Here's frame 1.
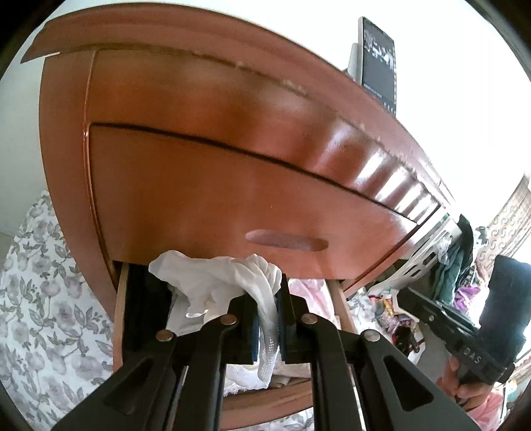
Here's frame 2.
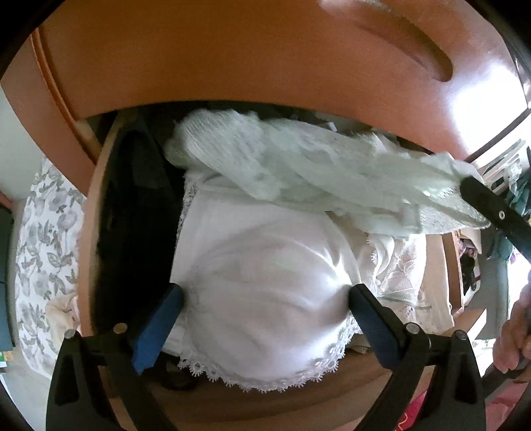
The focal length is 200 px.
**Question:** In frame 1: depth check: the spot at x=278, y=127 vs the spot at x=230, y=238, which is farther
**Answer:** the spot at x=230, y=238

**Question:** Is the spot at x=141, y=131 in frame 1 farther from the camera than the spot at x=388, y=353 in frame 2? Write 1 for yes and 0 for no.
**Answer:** 1

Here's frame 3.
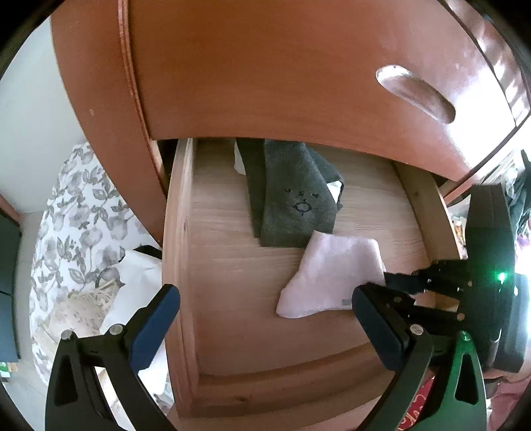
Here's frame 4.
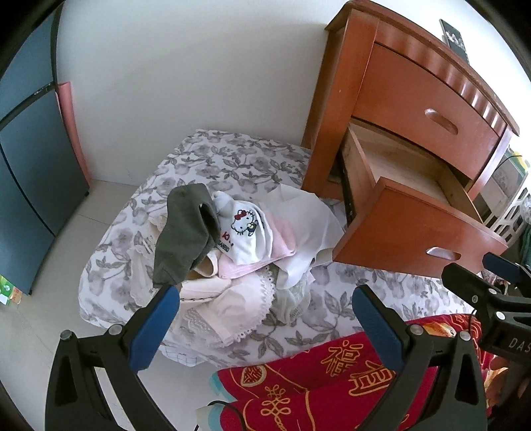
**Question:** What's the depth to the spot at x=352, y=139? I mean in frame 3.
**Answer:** 13 cm

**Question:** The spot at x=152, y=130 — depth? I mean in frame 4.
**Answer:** 77 cm

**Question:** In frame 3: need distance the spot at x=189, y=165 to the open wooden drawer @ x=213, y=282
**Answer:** 11 cm

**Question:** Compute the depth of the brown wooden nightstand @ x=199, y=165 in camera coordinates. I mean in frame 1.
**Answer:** 12 cm

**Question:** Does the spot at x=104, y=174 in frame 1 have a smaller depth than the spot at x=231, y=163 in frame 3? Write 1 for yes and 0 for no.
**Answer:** 1

